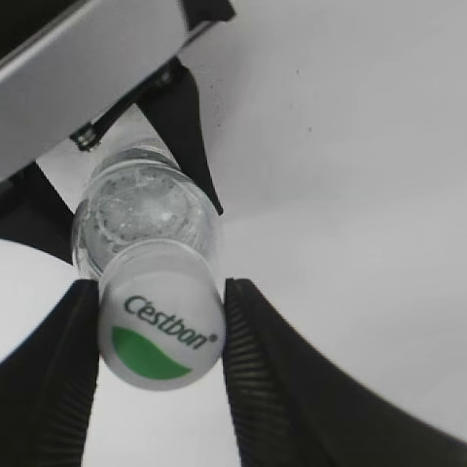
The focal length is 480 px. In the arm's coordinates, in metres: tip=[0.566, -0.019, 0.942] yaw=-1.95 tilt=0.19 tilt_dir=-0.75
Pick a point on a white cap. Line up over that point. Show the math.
White cap: at (161, 330)
Where the gripper would land: (163, 315)
Gap right in the picture ≈ -0.002 m
Gap up in the picture ≈ 0.001 m
Picture right, in the arm's axes = (cos(yaw), sin(yaw)) = (cos(-1.95), sin(-1.95)) = (-0.370, -0.929)
Picture up, in the arm's axes = (-sin(yaw), cos(yaw)) = (0.929, -0.370)
Move = gap right × picture right + gap up × picture up = -0.002 × (-0.370, -0.929) + 0.001 × (0.929, -0.370) = (0.002, 0.001) m
Target = tip + move = (0.566, -0.019) + (0.002, 0.001) = (0.568, -0.018) m
Length of the move = √(0.002² + 0.001²) = 0.002 m
Already lined up (within 0.02 m)? 0.002 < 0.02, so yes
